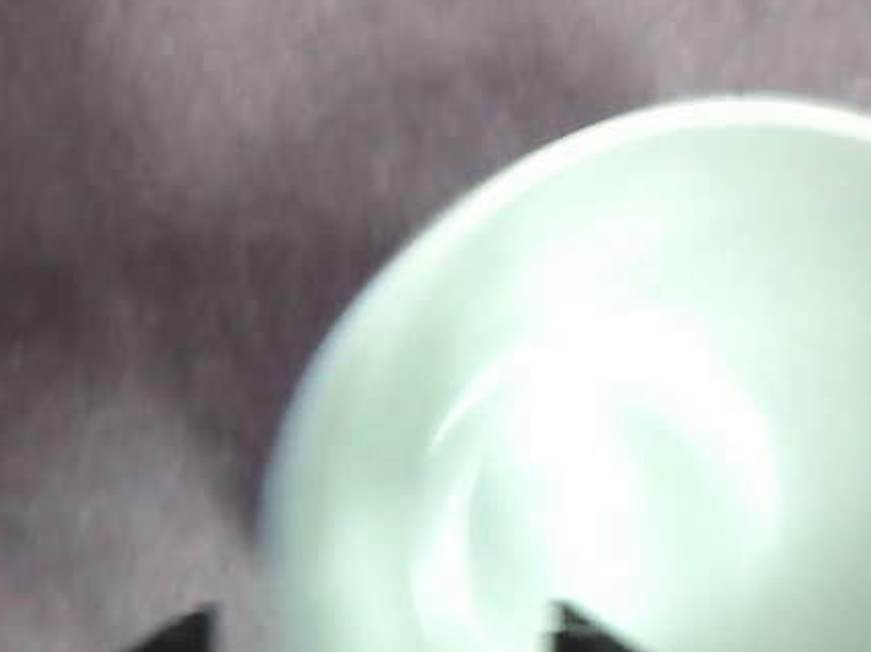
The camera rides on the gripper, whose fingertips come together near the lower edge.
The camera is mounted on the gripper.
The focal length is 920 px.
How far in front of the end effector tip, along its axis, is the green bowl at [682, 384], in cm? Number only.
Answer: 9.1
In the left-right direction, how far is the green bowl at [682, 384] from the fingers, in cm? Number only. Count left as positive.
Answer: -6.9
